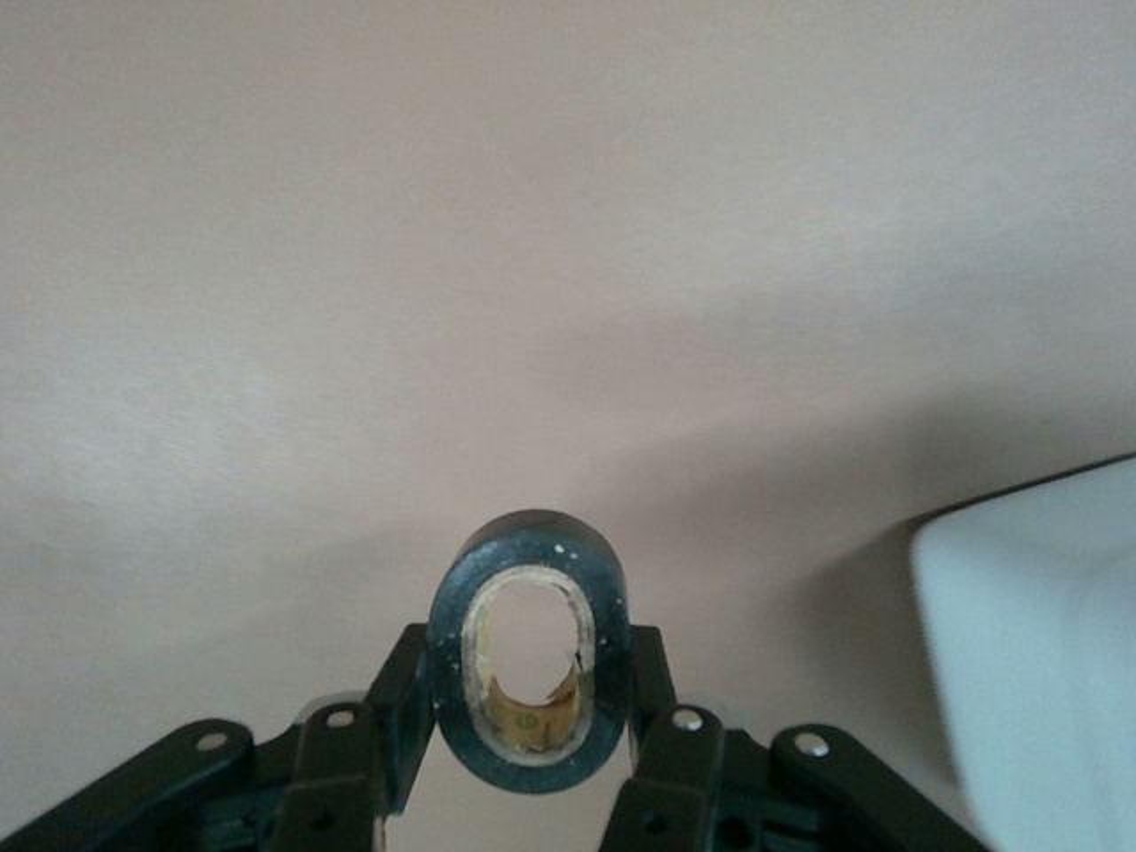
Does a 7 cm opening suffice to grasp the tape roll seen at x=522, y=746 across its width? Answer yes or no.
yes
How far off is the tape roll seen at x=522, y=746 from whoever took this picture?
around 14.2 cm
